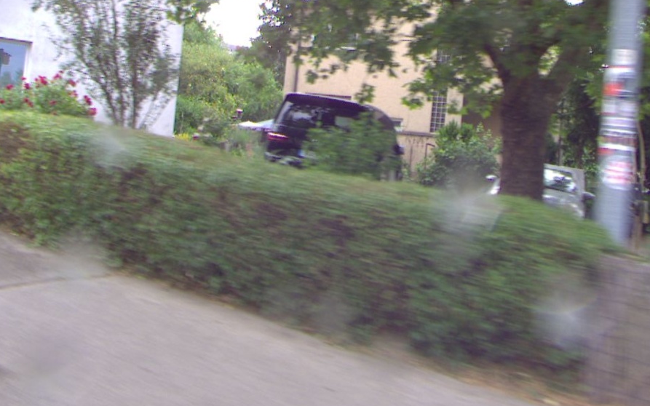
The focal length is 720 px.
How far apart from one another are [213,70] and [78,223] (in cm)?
3786

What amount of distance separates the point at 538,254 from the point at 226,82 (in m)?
42.8

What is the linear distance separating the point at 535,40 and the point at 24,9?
12.8 meters

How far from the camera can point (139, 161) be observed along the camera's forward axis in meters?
5.57

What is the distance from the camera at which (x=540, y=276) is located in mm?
4180

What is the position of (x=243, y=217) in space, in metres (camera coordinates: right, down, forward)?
(-0.58, 0.09, 5.16)

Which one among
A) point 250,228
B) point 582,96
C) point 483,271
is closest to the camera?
point 483,271

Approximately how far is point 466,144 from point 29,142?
20688mm

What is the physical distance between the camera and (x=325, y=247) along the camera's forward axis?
4.71 metres

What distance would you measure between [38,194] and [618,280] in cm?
487

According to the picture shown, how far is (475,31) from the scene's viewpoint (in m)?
7.02

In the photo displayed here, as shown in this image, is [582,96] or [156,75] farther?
[582,96]

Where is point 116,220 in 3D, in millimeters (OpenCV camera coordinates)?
(-1721, 133, 5971)

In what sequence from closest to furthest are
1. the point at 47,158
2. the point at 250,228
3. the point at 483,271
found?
the point at 483,271
the point at 250,228
the point at 47,158

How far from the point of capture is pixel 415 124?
28.4 m

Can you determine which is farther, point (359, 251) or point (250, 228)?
point (250, 228)

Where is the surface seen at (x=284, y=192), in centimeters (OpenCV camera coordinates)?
(-27, -7, 484)

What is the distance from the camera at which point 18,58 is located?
16988 millimetres

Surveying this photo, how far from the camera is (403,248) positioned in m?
4.44

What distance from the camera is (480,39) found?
726 centimetres

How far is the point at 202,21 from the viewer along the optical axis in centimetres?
1101

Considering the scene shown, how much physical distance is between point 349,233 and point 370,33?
14.1 ft

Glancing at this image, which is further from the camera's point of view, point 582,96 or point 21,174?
point 582,96
